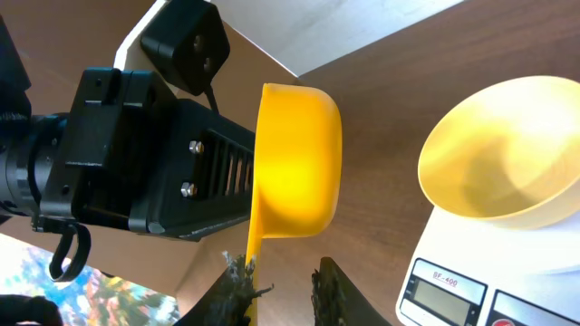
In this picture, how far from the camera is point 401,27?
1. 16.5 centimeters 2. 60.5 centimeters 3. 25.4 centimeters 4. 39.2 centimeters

2

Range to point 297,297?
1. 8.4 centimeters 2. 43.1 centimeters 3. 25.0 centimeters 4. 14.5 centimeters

2

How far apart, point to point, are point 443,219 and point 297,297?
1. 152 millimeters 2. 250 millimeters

2

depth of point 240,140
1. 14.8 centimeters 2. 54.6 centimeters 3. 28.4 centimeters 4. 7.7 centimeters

1

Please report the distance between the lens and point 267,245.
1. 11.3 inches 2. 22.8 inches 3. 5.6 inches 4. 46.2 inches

2

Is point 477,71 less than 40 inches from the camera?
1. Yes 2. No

1

